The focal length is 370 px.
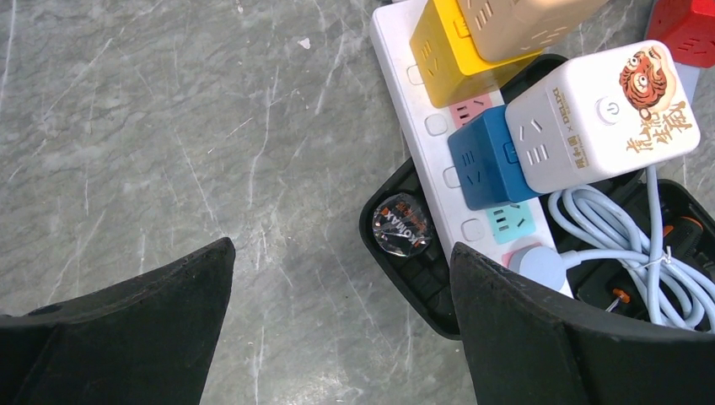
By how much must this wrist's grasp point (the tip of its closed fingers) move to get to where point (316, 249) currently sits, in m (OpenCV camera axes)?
(-0.030, 0.022, 0.176)

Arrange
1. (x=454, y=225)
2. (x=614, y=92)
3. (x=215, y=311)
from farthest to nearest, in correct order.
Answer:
(x=454, y=225)
(x=614, y=92)
(x=215, y=311)

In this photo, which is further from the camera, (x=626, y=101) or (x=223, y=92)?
(x=223, y=92)

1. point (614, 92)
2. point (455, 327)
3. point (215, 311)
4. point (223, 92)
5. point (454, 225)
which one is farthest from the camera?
point (223, 92)

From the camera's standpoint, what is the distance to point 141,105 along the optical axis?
324mm

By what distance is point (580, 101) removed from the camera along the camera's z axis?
0.160m

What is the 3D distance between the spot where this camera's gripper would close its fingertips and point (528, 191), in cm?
12.7

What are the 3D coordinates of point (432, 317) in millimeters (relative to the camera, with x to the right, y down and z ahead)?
(63, 94, 302)

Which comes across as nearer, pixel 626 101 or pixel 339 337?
pixel 626 101

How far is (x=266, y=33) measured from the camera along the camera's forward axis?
0.339 m

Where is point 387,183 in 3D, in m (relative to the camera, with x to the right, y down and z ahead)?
(0.026, -0.018, 0.303)

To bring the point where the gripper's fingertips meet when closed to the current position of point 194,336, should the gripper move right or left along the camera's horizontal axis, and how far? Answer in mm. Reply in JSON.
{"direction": "left", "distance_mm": 44}

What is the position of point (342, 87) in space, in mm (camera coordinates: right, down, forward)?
(-13, -110, 341)

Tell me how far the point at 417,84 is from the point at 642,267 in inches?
9.07

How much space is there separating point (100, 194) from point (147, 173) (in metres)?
0.043

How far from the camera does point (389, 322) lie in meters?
0.325

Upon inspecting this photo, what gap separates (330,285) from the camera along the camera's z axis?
324 mm

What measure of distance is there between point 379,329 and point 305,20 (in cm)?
29.4

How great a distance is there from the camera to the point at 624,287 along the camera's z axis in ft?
1.034

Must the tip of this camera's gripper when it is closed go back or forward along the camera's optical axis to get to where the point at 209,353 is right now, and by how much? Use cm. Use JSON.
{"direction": "back", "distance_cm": 2.3}

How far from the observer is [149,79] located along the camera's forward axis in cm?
32.6

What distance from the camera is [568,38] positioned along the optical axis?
36.4 cm

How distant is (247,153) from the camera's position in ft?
1.076

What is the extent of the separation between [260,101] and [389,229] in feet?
0.542

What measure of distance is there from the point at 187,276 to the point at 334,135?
24.6 cm

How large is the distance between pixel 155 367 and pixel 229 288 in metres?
0.053
